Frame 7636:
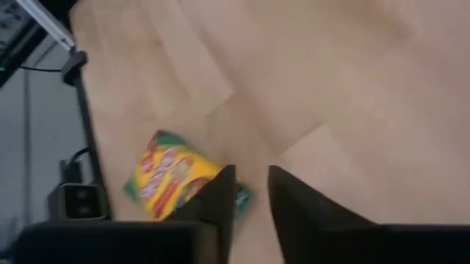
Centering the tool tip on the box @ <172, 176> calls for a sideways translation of 65 millimeters to the left.
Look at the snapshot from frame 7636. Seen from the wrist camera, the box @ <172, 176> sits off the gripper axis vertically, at 55 millimeters down.
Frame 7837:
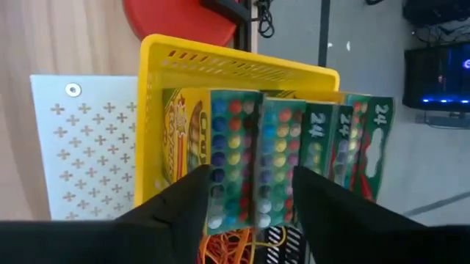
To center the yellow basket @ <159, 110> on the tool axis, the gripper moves 59 millimeters to the left and 16 millimeters up.
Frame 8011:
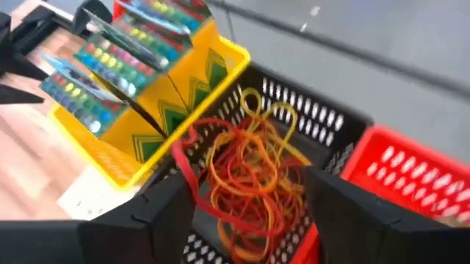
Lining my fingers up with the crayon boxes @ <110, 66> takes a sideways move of 92 millimeters to the left.
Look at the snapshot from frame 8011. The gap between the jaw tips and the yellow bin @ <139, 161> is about 103 millimeters.
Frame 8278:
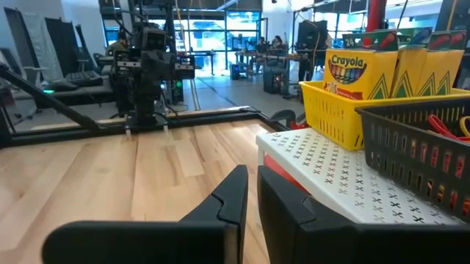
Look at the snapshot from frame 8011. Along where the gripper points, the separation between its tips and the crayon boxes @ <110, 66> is 66 millimeters.
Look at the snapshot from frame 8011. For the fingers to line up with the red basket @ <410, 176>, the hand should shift 117 millimeters to the right.
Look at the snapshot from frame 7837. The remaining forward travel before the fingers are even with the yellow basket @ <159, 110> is 53 millimeters.
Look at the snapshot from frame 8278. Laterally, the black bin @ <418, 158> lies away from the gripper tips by 115 millimeters to the right.
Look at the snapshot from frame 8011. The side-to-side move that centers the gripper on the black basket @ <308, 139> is 58 millimeters to the right.
